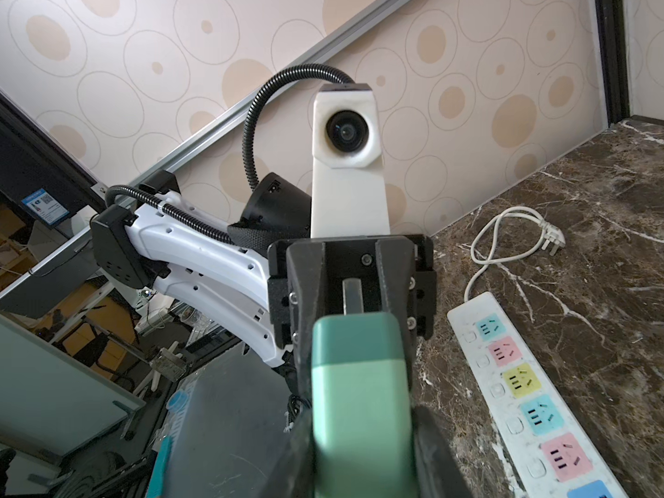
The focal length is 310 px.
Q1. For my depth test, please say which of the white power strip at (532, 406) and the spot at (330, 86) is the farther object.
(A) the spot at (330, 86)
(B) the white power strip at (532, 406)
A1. B

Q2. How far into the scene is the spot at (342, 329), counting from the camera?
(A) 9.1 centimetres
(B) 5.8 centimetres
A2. A

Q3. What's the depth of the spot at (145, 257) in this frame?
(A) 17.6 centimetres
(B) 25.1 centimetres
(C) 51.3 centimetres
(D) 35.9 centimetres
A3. D

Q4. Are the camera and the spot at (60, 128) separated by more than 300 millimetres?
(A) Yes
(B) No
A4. A

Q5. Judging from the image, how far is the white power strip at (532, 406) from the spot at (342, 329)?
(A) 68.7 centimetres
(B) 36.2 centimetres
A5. B

